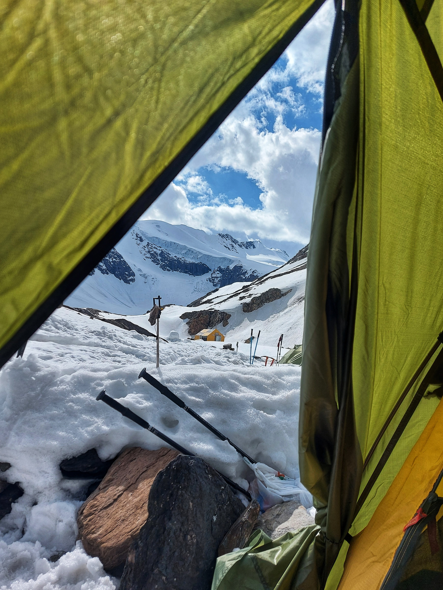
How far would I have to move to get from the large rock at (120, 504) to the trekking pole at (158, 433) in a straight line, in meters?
0.253 meters
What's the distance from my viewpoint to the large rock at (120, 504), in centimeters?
115.3 centimeters
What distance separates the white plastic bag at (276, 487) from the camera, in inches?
50.4 inches
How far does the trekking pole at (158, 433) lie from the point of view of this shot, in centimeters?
127.3 centimeters
